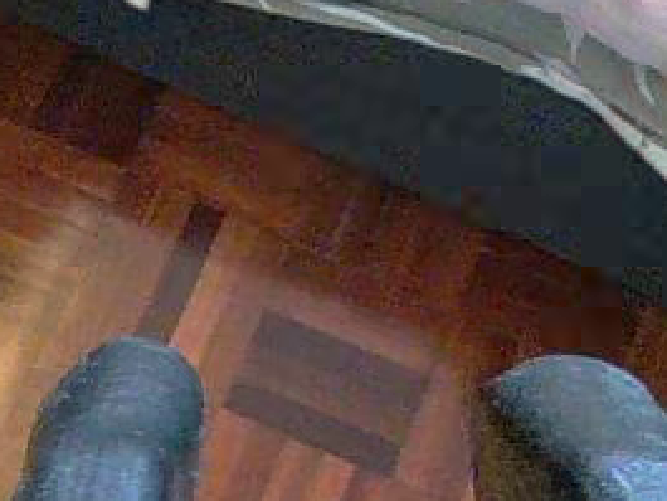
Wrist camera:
The difference in camera distance, the spot at pixel column 283, row 424 minus the spot at pixel column 633, row 426, is 63 centimetres.
Behind the spot at pixel column 308, row 6, at a greater camera distance, sits the spot at pixel column 426, row 461, by 22 centimetres.
The spot at pixel column 396, row 326 sits 73 centimetres from the camera.
